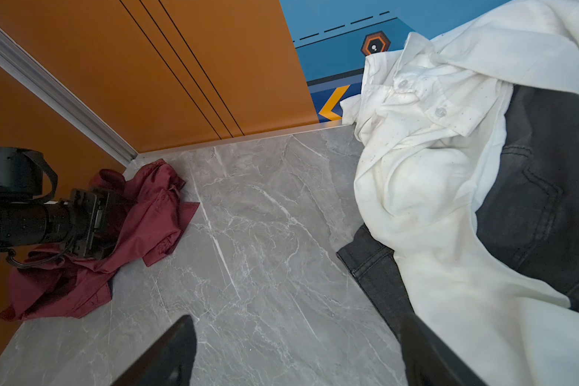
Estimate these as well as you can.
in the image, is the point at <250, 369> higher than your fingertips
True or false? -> false
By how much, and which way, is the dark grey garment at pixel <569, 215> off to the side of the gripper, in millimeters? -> right by 218 millimeters
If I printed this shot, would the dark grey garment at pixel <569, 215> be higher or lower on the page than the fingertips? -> higher
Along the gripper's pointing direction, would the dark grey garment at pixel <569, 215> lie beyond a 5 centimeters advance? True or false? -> true
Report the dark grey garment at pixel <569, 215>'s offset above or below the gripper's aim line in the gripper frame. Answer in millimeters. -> down by 22 millimeters
